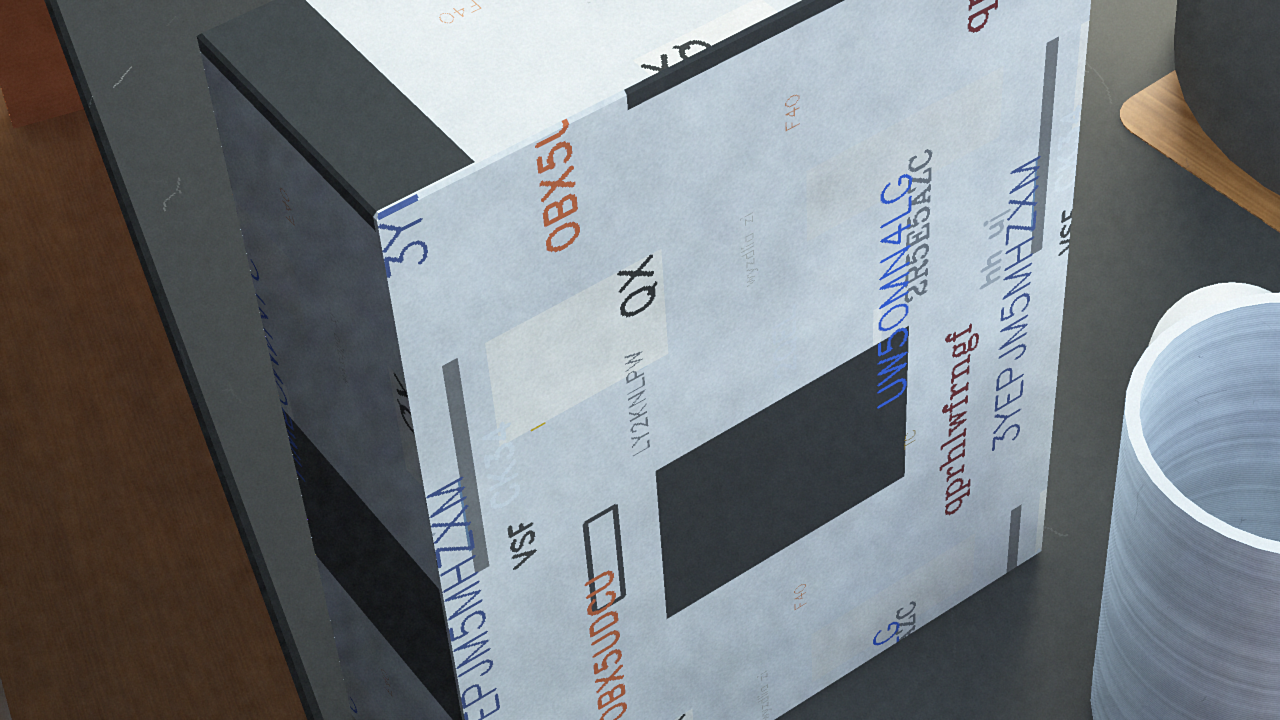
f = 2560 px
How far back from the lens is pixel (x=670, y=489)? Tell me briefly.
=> I'd say 53.1 cm.
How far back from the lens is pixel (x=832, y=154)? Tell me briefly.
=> I'd say 49.8 cm.
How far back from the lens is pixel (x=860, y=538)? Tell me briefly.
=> I'd say 58.8 cm.
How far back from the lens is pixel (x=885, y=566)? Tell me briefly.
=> I'd say 60.2 cm.
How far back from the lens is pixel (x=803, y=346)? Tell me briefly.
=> I'd say 53.0 cm.
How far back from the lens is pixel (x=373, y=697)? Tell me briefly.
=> I'd say 59.4 cm.
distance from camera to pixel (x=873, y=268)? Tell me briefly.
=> Approximately 52.8 cm.
